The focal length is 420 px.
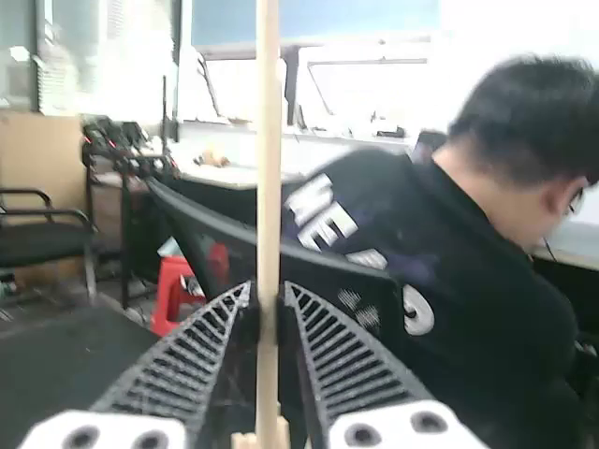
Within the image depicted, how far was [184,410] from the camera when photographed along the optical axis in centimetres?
8.0

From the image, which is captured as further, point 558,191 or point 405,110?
point 405,110

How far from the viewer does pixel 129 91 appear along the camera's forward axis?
8.875 ft

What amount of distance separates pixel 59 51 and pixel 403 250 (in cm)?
261.0

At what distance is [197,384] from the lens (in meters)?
0.086

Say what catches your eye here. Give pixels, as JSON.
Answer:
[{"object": "red stool", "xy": [176, 285]}, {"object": "upright chopstick", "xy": [269, 140]}]

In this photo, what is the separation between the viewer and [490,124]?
46.4 centimetres

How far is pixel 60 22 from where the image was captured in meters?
2.388

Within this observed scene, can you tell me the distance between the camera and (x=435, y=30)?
2.019 m

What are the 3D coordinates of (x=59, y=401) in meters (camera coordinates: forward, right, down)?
(0.432, -0.239, 0.185)

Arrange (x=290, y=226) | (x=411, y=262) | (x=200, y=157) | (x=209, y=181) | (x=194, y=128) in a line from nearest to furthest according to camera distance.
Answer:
(x=411, y=262), (x=290, y=226), (x=209, y=181), (x=200, y=157), (x=194, y=128)

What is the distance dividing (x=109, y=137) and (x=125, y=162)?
205mm

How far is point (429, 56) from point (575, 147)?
1778mm

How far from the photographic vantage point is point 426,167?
0.497 metres

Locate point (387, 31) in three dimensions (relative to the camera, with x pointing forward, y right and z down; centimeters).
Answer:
(215.1, 47.0, -94.7)

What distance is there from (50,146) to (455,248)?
6.108ft

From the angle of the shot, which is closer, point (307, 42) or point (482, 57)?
point (482, 57)

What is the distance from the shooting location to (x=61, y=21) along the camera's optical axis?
2391 mm
